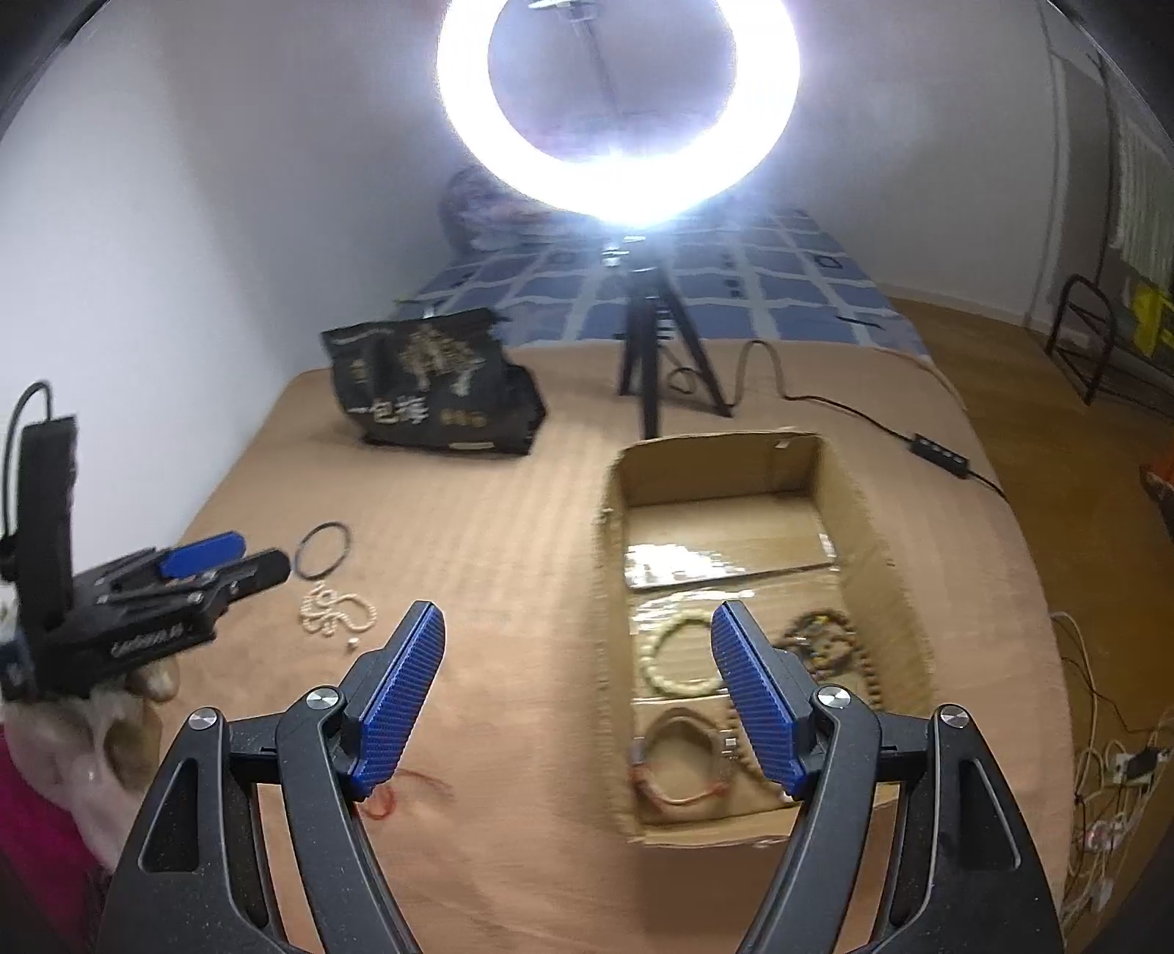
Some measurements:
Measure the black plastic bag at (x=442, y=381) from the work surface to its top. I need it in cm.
14 cm
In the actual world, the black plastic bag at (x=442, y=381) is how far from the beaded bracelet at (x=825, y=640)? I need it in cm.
39 cm
